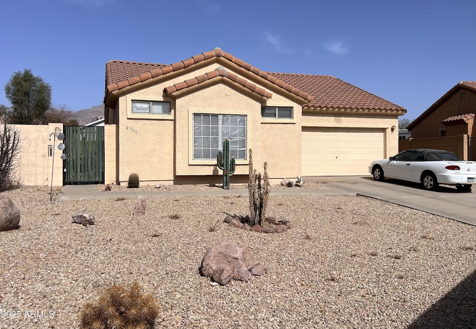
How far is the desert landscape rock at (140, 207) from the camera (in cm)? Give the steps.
Opposite edges: (140, 198), (140, 214)
Real span ≈ 33.9 cm
Span in pixels = 214 - 198 = 16 px
Focal length ≈ 400 px
Distance from the camera = focal length · real span / span in pixels = 400 · 33.9 / 16 = 847.5 cm
